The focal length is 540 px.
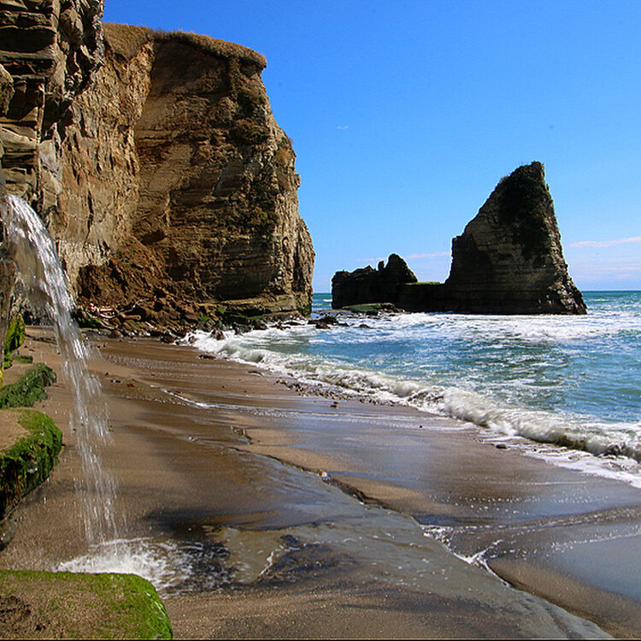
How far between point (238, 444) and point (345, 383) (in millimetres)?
5079

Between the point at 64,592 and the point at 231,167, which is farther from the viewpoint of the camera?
the point at 231,167

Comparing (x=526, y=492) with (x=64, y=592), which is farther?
(x=526, y=492)

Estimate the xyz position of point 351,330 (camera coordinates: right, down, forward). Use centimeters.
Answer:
(151, 48, 2636)

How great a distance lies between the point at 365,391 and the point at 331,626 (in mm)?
7224

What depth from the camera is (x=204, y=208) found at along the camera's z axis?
90.7ft

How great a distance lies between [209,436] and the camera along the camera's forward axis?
5328 mm

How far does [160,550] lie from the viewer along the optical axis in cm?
280

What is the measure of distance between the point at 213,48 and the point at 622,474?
31.0 metres

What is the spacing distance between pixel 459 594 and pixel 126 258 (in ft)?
79.2

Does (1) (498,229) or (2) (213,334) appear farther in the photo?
(1) (498,229)

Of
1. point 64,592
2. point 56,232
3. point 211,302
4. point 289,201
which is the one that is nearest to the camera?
point 64,592

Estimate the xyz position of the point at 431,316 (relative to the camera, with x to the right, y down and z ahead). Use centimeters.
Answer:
(802, -28, 3938)

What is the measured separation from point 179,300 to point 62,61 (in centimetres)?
1714

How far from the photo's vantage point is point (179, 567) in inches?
103

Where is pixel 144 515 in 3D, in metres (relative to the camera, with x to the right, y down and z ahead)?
(-1.04, 1.15, 3.21)

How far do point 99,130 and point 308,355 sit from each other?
52.7 ft

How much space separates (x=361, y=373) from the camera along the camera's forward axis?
10.5m

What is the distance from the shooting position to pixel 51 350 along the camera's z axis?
30.2 feet

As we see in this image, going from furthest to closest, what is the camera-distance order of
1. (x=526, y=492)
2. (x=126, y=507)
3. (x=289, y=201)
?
(x=289, y=201) → (x=526, y=492) → (x=126, y=507)

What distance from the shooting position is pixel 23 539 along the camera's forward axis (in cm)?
274

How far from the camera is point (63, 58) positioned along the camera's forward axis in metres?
8.22

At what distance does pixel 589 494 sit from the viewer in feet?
13.8
